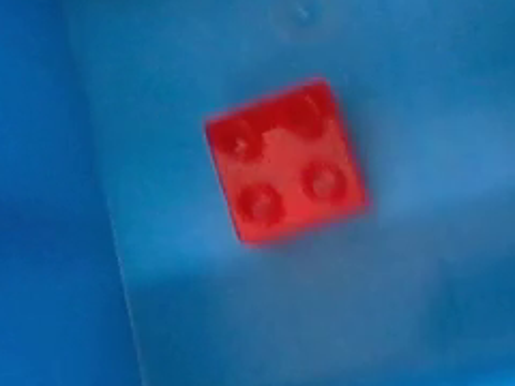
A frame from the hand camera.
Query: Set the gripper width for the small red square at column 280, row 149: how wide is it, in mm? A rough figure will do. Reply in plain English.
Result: Approximately 31 mm.
